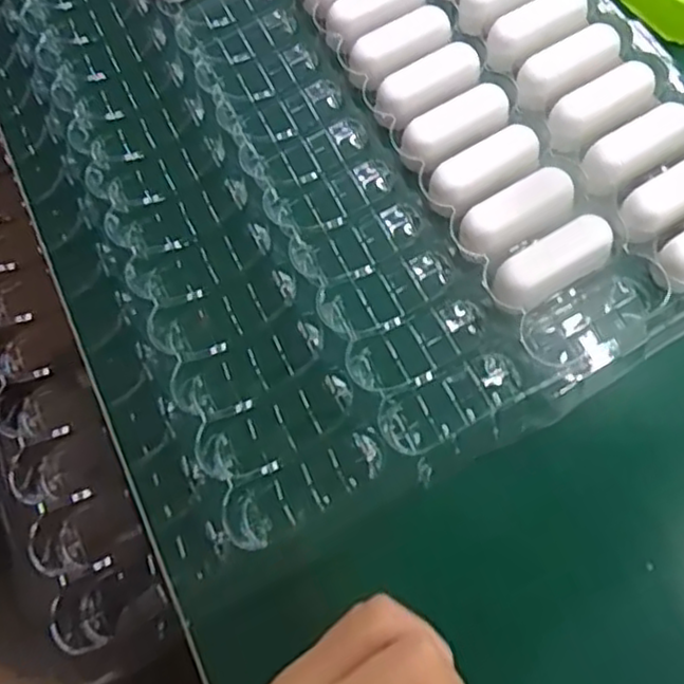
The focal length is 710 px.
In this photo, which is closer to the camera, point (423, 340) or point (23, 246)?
point (423, 340)

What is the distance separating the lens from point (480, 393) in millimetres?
349

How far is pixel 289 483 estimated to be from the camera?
35.5cm

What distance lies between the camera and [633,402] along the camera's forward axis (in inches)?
20.10

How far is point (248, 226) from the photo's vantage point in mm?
384

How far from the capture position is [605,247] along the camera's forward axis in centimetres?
33.2

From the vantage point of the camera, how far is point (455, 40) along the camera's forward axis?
0.371m

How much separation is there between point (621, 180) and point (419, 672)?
0.235m

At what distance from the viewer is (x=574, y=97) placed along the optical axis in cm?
35.4

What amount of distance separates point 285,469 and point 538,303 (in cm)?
14.3

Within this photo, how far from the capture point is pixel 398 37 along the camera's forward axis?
37.3cm

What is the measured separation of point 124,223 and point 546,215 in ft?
0.738

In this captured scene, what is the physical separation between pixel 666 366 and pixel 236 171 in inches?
12.80

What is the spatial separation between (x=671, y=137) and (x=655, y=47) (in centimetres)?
5.6

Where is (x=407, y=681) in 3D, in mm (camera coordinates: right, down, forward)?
(25, 113, 276)

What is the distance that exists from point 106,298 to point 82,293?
0.013 metres

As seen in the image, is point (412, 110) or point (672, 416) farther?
point (672, 416)

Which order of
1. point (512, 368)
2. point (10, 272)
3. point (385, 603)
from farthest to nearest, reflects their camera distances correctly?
point (10, 272) > point (512, 368) > point (385, 603)

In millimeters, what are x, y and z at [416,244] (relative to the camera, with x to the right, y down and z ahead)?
(40, -53, 373)

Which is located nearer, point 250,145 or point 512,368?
point 512,368

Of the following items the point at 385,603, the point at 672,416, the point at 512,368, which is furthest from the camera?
the point at 672,416

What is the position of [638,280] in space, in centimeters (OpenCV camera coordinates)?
(15.0, -3.2, 35.0)

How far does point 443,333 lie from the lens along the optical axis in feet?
1.175
